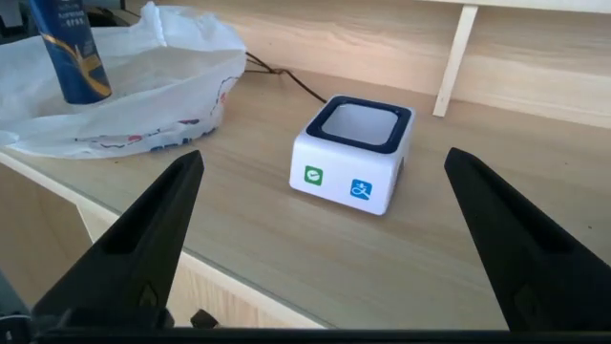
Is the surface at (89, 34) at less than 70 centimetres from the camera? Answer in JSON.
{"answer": true}
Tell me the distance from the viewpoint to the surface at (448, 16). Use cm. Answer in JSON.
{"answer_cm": 46.1}
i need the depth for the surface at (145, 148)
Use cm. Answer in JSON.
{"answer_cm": 34.9}
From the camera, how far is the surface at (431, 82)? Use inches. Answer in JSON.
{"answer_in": 20.4}
